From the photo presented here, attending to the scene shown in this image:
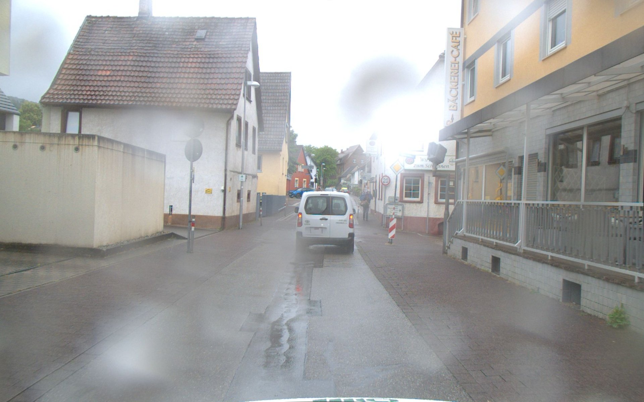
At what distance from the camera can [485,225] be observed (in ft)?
41.1

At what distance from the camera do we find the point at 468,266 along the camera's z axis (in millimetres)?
12765

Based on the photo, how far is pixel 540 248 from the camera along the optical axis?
955 cm

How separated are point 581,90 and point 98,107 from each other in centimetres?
2043

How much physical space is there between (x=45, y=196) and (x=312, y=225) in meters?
6.95

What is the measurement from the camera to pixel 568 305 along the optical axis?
26.3 feet

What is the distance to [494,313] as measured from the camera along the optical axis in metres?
7.51

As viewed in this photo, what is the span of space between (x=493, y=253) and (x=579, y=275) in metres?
3.67

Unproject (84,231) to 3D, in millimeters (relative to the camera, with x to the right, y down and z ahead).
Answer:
(-5457, 734, 12145)

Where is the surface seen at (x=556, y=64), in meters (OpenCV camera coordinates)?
(5.17, -2.88, 12.20)

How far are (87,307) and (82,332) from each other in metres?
1.39

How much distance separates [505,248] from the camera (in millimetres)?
11030

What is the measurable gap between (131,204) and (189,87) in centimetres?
1114

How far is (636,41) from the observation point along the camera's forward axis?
646cm

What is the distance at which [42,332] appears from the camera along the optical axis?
5.76 meters

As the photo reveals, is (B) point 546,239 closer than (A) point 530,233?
Yes

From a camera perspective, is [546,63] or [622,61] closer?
[622,61]

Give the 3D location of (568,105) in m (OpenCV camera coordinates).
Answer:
(5.13, -1.88, 11.55)

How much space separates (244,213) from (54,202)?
50.9ft

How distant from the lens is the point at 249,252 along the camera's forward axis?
15.7m

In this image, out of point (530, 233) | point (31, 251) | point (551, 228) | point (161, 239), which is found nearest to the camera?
point (551, 228)

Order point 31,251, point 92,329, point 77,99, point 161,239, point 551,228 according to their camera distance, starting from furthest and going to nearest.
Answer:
point 77,99 > point 161,239 > point 31,251 > point 551,228 > point 92,329

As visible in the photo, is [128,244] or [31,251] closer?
[31,251]
